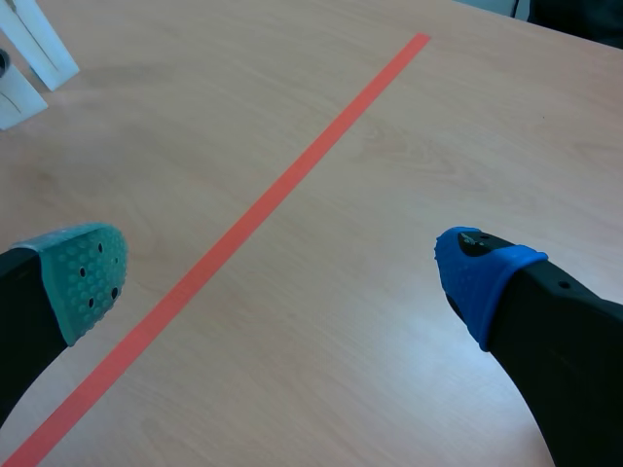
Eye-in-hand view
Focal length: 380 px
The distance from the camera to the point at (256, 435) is 26.7 centimetres.
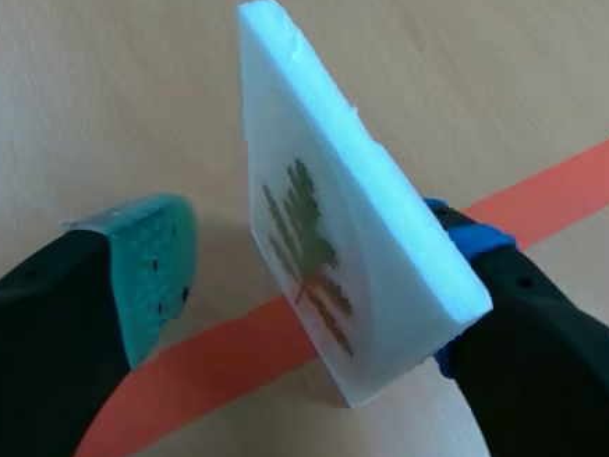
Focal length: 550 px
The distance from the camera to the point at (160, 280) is 13.7 centimetres.
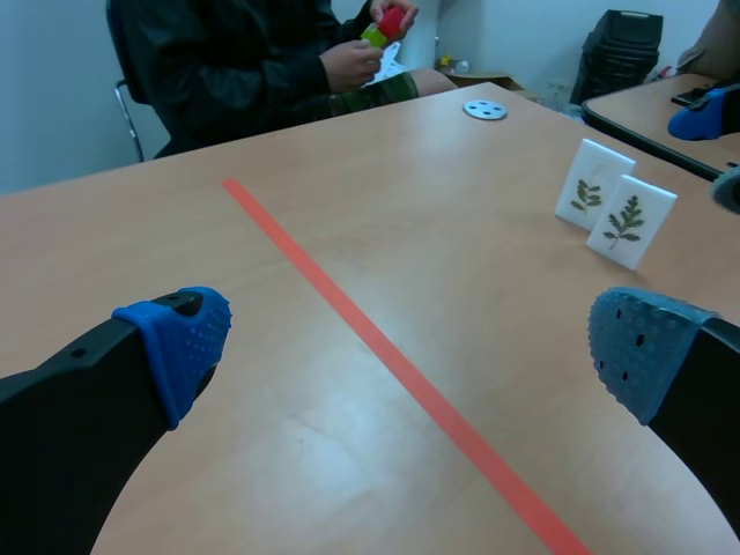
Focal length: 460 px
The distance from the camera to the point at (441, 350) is 38.0 centimetres.
